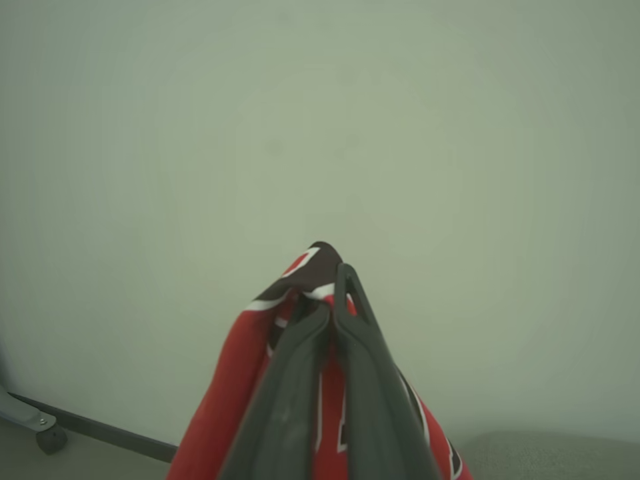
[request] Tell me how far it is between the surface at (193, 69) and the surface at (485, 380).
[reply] approximately 62.3 cm
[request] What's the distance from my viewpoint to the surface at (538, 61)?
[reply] approximately 36.2 cm
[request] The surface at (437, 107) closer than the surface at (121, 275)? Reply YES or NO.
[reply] YES
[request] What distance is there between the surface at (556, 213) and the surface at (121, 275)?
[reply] approximately 70.4 cm
